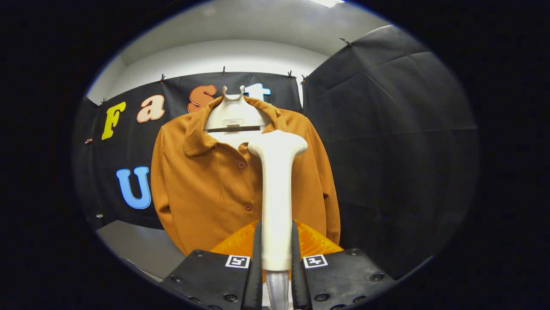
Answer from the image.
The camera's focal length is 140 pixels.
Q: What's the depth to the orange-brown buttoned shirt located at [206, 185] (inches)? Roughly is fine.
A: ~10 inches
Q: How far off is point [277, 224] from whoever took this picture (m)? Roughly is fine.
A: ~0.11 metres
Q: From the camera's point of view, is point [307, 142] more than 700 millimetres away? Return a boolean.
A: false
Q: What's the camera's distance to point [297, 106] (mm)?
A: ~1080 millimetres
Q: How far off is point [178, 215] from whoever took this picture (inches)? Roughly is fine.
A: ~9 inches
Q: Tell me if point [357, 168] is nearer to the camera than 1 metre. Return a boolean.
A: true
